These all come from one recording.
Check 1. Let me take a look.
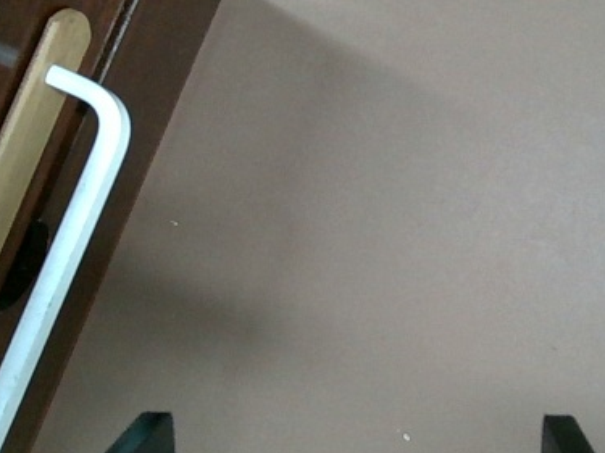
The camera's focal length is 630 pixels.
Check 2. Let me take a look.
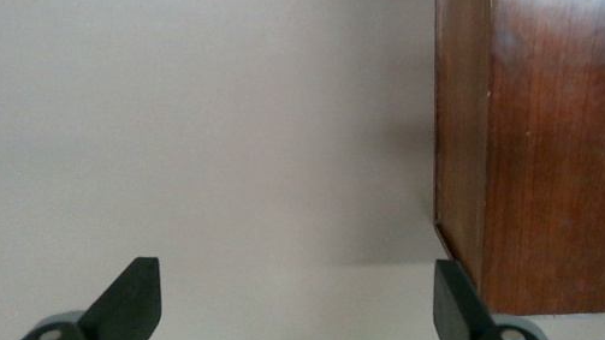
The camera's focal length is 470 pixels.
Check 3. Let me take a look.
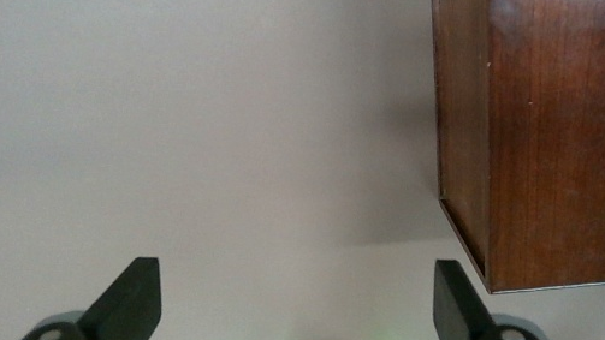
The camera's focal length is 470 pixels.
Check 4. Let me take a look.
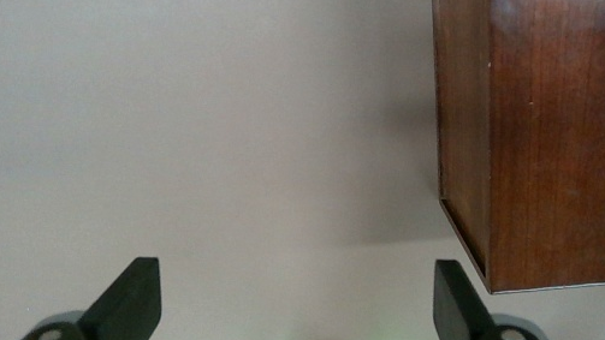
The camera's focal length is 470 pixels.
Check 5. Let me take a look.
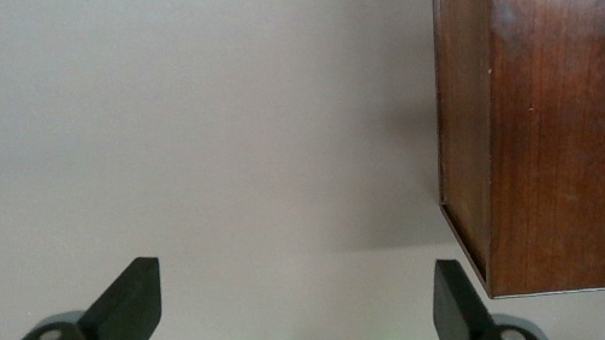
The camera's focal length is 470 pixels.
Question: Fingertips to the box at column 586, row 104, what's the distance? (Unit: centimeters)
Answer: approx. 36.2 centimeters

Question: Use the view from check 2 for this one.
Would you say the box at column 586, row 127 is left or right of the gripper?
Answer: right

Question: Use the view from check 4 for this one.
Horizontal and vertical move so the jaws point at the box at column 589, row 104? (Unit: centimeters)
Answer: right 24.6 centimeters, up 4.3 centimeters

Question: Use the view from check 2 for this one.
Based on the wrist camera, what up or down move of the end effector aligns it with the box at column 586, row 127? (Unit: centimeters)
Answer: up 2.1 centimeters

